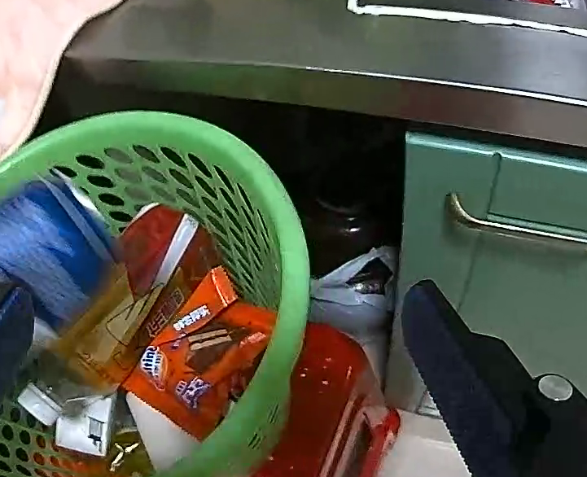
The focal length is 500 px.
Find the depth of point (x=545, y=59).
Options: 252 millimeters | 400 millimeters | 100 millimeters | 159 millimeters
252 millimeters
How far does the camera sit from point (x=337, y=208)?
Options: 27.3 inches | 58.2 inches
27.3 inches
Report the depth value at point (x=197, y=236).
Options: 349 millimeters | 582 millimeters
349 millimeters
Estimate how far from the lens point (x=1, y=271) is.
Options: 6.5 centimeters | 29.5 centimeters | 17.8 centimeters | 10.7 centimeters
17.8 centimeters
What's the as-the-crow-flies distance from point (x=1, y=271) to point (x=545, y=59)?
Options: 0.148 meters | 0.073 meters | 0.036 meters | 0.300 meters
0.300 meters
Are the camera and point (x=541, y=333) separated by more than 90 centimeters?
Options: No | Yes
No
